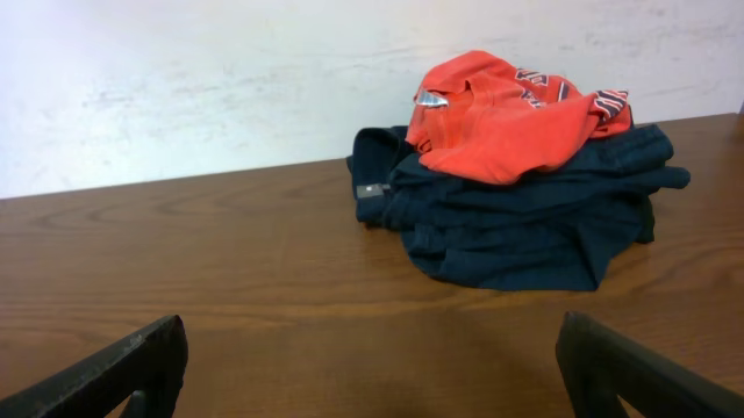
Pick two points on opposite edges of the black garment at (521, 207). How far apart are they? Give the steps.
Real size ≈ 28.3 cm
Opposite edges: (357, 209), (650, 207)
Size in the image = sqrt((650 - 357)^2 + (209 - 207)^2) = 293 px
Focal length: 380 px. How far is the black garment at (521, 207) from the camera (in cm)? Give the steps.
Distance from the camera = focal length * real size / size in the image = 380 * 28.3 / 293 = 36.7 cm
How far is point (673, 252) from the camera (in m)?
0.340
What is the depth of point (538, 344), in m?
0.277
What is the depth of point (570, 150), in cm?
32.3
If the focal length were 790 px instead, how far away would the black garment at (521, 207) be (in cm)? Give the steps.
Distance from the camera = focal length * real size / size in the image = 790 * 28.3 / 293 = 76.3 cm
